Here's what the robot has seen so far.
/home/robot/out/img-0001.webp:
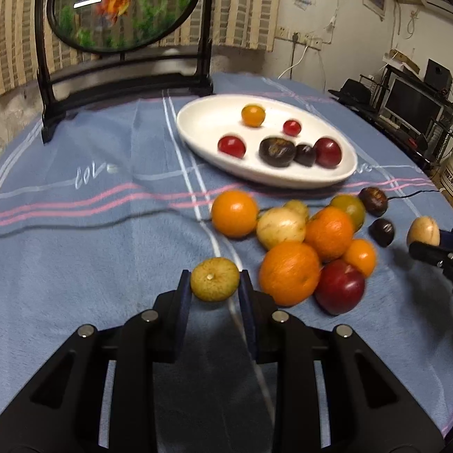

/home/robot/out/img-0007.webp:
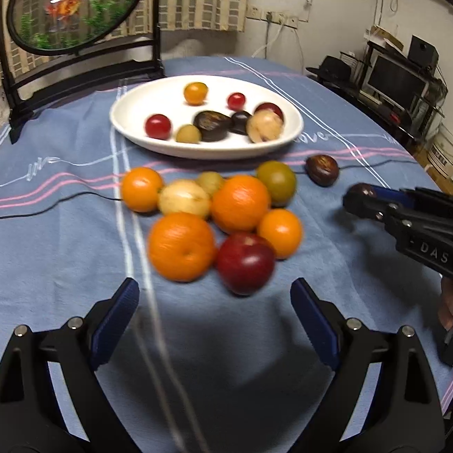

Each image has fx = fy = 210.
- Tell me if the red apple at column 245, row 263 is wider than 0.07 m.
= Nope
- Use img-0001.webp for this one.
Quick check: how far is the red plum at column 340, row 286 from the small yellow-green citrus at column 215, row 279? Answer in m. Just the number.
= 0.085
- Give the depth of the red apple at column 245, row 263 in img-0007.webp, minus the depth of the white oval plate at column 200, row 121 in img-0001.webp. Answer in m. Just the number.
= -0.173
